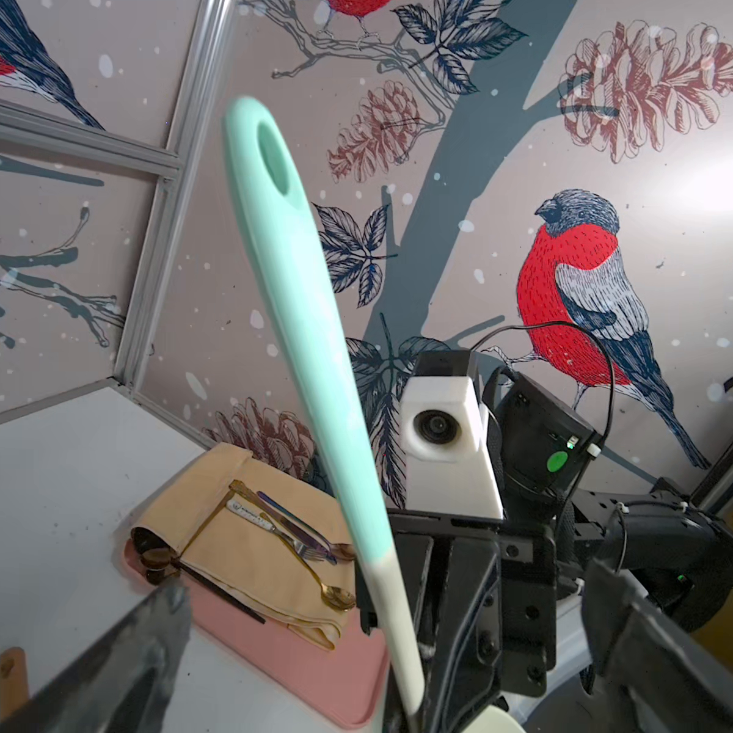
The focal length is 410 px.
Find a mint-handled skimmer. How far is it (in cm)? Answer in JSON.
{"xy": [278, 230], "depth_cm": 8.5}
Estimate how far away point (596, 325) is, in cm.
63.9
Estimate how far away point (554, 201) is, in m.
0.614
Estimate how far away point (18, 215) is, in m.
0.582
